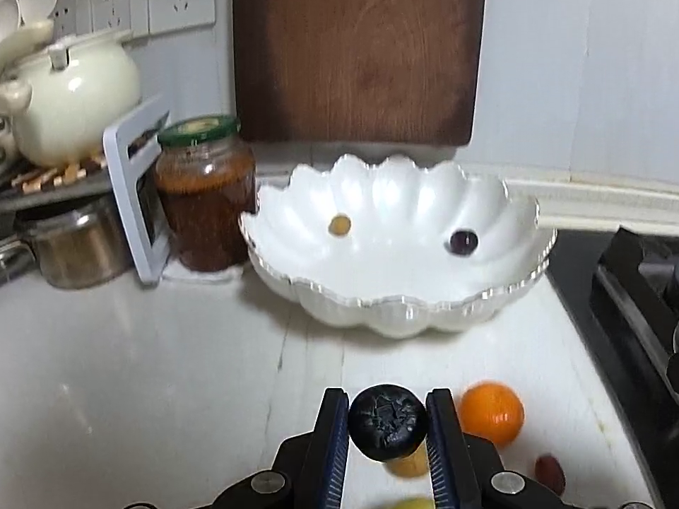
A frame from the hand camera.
Say the depth of the white counter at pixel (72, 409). In cm, please.
27.3
gripper aperture needed for the wrinkled dark berry (cm)?
2.2
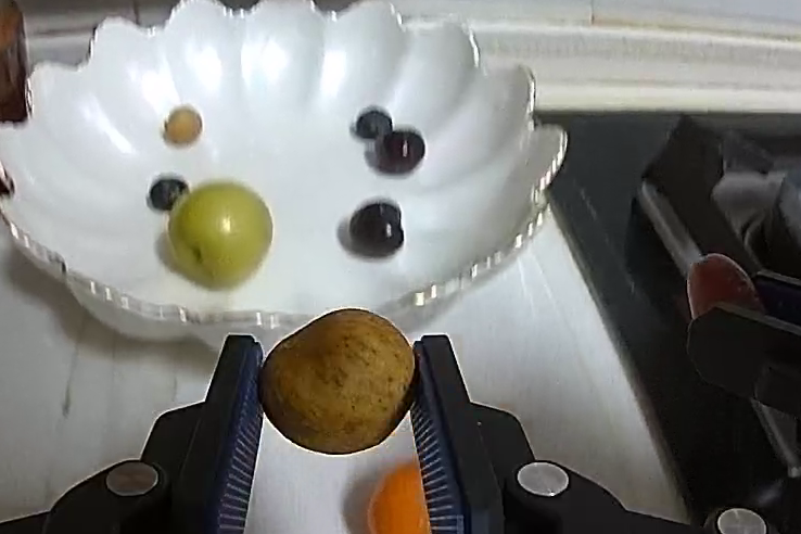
Say the depth of the small tan fruit at pixel (181, 126). In cm, please.
40.0
gripper aperture needed for the brown speckled round fruit at pixel (339, 394) (cm)?
2.7
